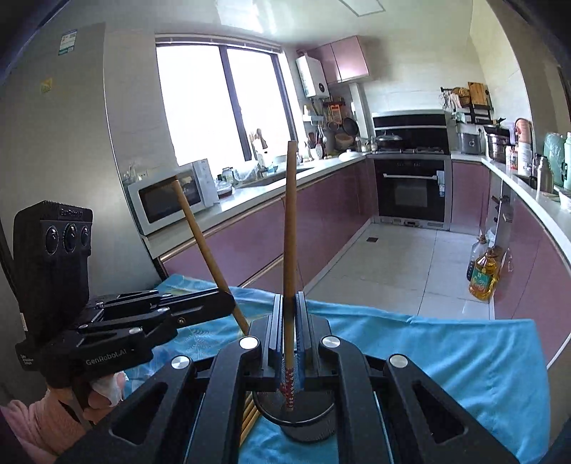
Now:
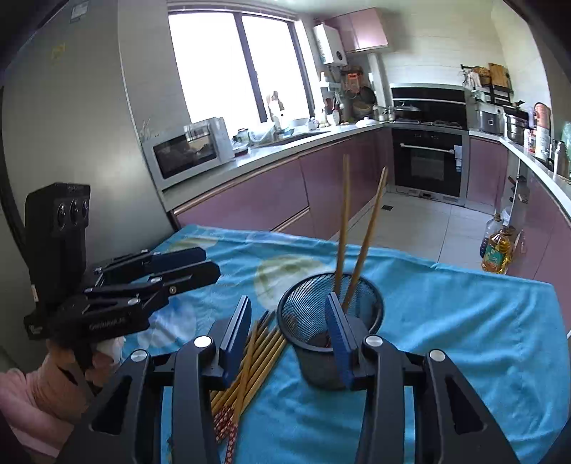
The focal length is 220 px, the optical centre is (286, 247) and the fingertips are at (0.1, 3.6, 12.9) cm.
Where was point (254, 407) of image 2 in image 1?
[241, 454]
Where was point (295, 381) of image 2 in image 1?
[275, 434]
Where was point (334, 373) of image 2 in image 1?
[311, 426]
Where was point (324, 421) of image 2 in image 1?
out of view
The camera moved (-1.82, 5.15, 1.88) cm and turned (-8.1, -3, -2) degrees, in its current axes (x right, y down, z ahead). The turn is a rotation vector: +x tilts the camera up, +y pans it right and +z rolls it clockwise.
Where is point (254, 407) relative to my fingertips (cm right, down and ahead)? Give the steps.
Same point in image 1: (241, 454)
Lens distortion: too large to triangulate
Estimated depth ≈ 18.2 cm
Right of the camera ≈ -3.3 cm
Down from the camera ≈ 16.6 cm
Offset = (right, down, depth) - fingertips = (-3.3, 16.6, 18.2) - (0.1, 3.6, 12.9) = (-3.4, 13.0, 5.3) cm
Would closing now pinch that exact spot? no
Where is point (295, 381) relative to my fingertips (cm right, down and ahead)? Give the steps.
Same point in image 1: (275, 434)
Lens distortion: too large to triangulate
Estimated depth ≈ 20.1 cm
Right of the camera ≈ 0.9 cm
Down from the camera ≈ 14.1 cm
Offset = (right, down, depth) - fingertips = (0.9, 14.1, 20.1) - (0.1, 3.6, 12.9) = (0.8, 10.5, 7.2) cm
Would closing now pinch that exact spot? no
